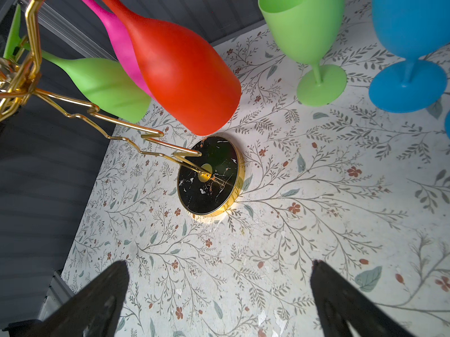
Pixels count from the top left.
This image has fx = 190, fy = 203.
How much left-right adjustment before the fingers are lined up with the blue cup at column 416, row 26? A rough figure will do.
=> 16 cm to the right or so.
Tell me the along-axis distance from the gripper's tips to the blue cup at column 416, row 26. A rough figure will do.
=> 12 cm along the approach axis.
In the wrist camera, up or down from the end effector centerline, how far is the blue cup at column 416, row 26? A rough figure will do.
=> 11 cm up relative to the gripper axis.
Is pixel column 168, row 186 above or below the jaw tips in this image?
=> In the image, pixel column 168, row 186 is above the jaw tips.
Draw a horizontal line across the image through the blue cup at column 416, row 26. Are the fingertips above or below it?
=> The fingertips appear below the blue cup at column 416, row 26 in the image.
